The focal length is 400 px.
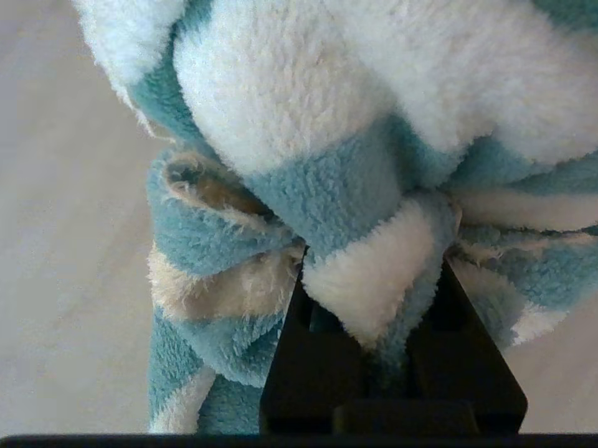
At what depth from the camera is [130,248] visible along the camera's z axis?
0.17m

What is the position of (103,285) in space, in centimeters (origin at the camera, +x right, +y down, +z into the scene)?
(-8.1, 2.6, 17.4)

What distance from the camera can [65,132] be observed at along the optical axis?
6.99 inches

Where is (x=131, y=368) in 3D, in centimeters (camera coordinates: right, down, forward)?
(-6.9, 6.0, 17.2)

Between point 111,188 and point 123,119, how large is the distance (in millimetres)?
29

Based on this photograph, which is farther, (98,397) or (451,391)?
(98,397)

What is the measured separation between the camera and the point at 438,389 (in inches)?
2.69

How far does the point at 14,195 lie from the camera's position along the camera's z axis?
18.0cm

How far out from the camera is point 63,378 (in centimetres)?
17.5

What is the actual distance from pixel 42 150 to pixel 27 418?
0.366 feet

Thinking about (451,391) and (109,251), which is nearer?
(451,391)

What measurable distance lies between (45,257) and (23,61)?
0.08 m

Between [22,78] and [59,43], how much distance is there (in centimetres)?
2.1

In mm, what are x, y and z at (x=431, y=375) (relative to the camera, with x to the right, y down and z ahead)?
(24, 28, 71)

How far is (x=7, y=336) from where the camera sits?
0.585 ft

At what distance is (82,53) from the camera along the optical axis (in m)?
0.18

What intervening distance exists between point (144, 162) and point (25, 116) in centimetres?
5.5

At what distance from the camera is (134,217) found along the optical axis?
173 millimetres

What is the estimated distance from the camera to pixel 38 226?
0.18m

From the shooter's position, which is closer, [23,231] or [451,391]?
[451,391]

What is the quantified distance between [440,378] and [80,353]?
0.16 metres
